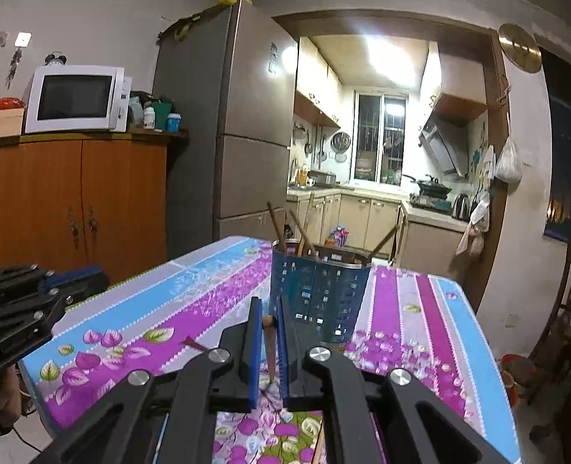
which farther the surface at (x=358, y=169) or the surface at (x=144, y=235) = The surface at (x=358, y=169)
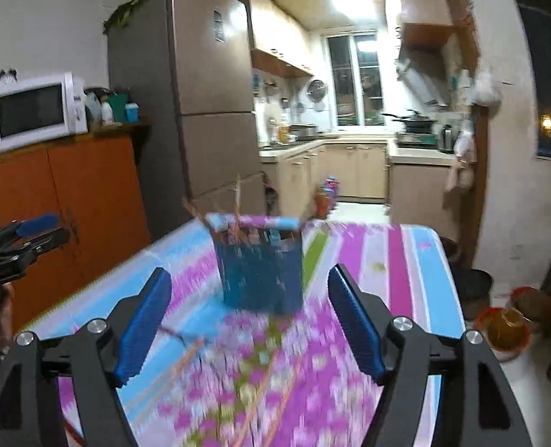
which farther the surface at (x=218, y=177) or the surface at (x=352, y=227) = The surface at (x=218, y=177)
